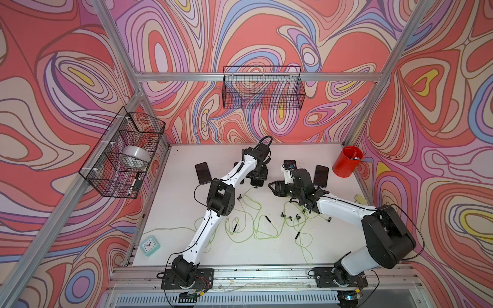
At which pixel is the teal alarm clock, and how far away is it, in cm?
(150, 245), 81.5 cm
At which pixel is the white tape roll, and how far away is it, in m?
(132, 154), 0.743 m
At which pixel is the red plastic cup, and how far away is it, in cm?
(350, 157), 102.9 cm
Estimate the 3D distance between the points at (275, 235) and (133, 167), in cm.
67.0
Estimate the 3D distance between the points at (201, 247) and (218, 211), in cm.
13.4
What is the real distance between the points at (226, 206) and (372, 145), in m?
0.85
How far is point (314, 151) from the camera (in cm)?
124.3
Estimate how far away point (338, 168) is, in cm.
106.5
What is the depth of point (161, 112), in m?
1.06
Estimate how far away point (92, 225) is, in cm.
68.0
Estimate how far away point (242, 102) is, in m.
1.04
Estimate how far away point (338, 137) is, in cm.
125.0
